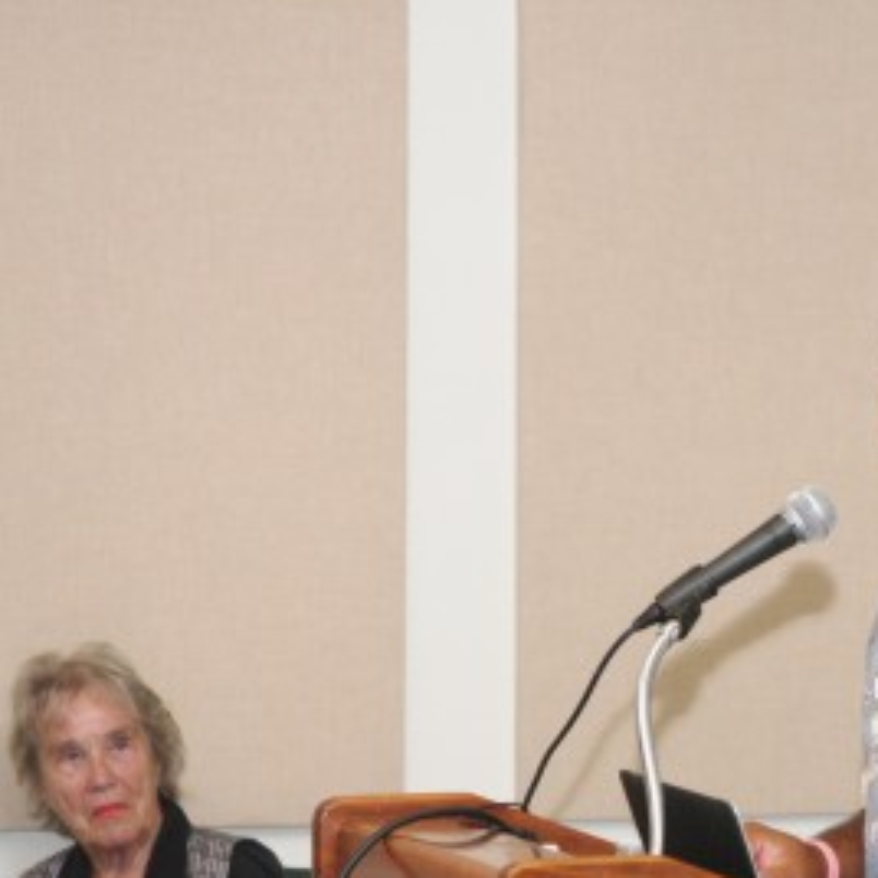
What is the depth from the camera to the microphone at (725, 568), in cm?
470.2
